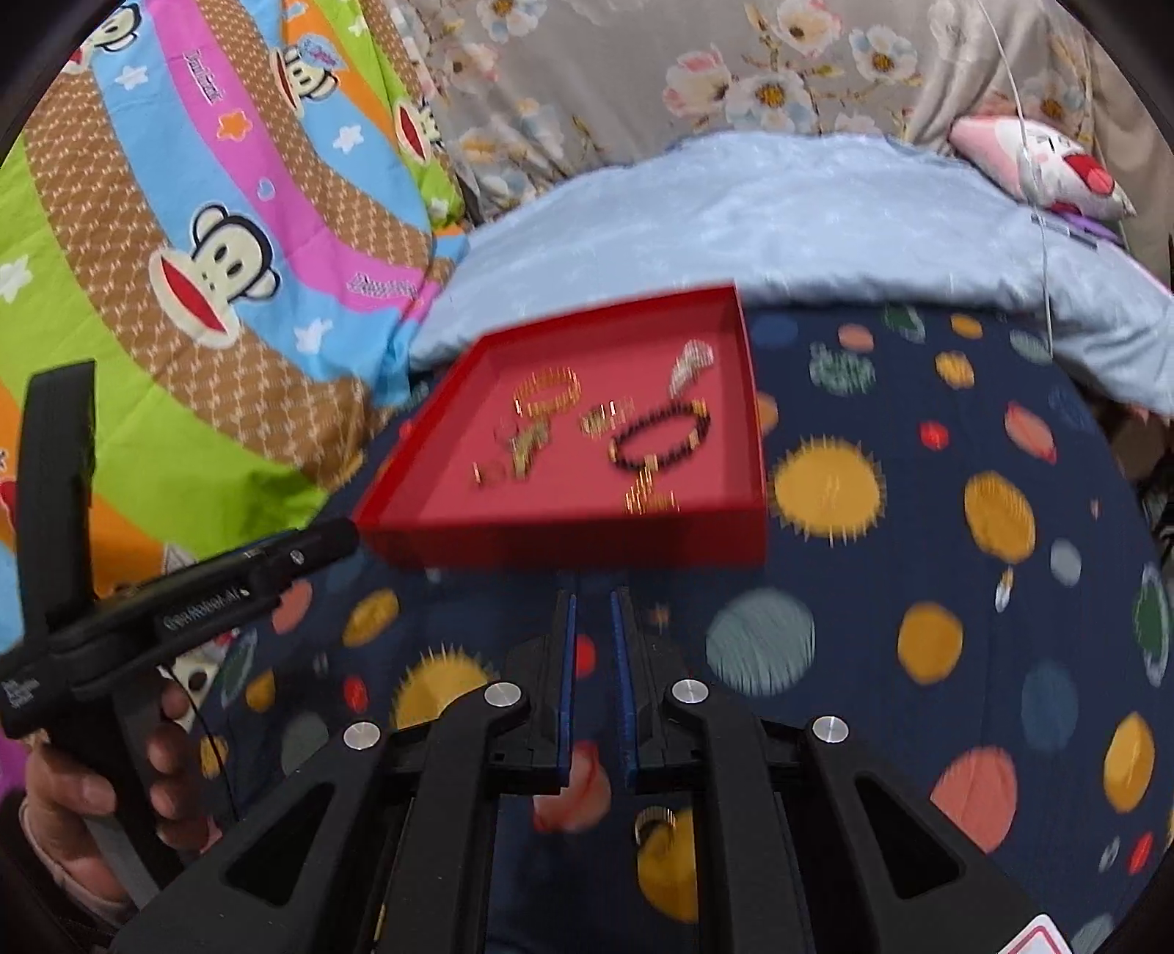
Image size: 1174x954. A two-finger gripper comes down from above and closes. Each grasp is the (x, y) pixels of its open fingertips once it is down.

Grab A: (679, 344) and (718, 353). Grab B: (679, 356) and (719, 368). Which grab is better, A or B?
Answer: B

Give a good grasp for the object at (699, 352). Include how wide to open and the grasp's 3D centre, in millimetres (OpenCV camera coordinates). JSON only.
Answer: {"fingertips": [[662, 367], [723, 374]], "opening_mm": 53, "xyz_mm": [78, -94, 333]}

